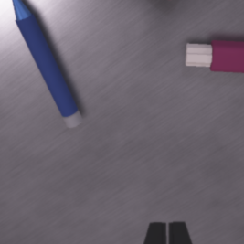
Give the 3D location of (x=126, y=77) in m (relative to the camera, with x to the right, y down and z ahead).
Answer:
(0.003, -0.028, 0.256)

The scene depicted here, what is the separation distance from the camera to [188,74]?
251 millimetres

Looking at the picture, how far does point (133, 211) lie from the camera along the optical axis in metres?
0.315

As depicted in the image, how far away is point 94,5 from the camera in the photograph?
0.233 meters

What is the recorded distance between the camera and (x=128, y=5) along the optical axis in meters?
0.231

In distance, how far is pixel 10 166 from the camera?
30.1 cm

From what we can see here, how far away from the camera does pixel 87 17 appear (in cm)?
23.8

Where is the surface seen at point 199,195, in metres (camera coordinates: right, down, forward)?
(0.058, 0.055, 0.302)

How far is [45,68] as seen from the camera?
0.245 meters

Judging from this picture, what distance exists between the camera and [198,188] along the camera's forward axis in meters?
0.298

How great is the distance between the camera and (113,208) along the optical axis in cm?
31.5
